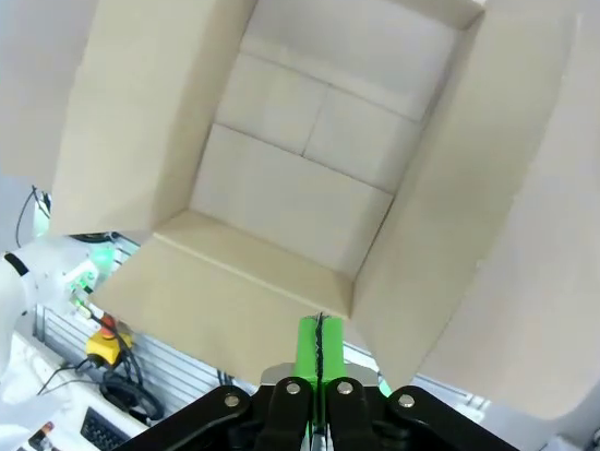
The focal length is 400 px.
[request] What is the distance between the camera and the spot at <62, 91>? Spell it out.
[reply] Fifty-one centimetres.
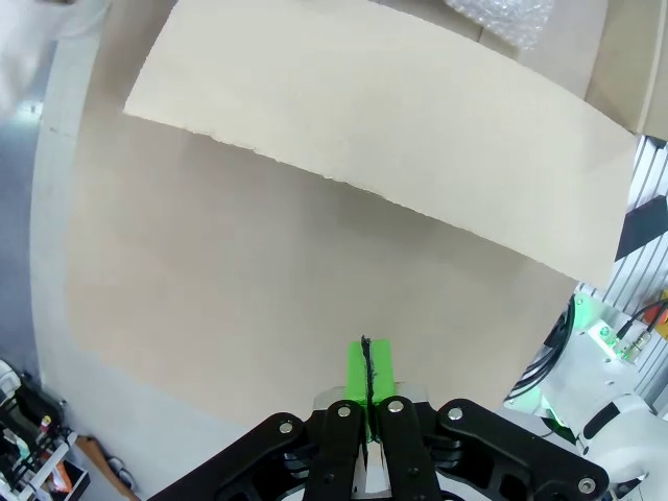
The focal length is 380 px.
[request] What is the distance between the camera and the spot at <412, 280>? Spell it out.
[reply] Thirty-eight centimetres.
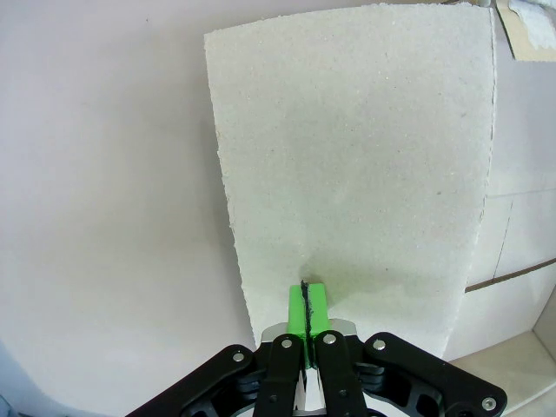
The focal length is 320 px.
[request] What is the distance between the camera and the spot at <122, 16>? Spell it out.
[reply] Fifteen centimetres.
